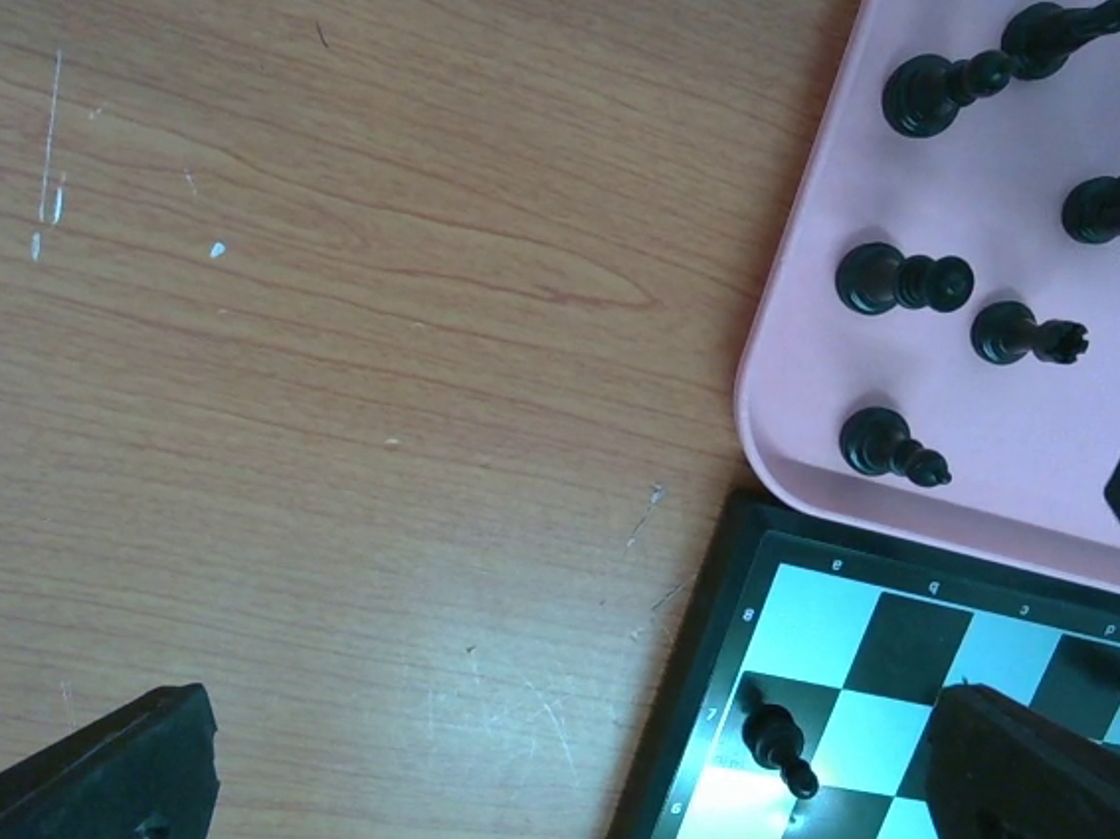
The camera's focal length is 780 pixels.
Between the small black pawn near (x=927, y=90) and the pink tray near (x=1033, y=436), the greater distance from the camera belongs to the pink tray.
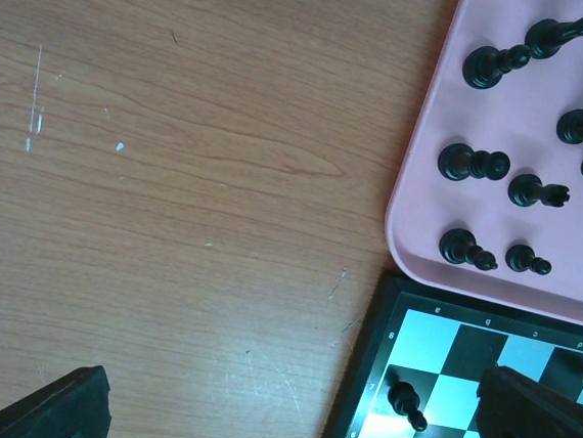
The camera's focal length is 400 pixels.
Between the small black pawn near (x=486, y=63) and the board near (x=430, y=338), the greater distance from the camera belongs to the board.
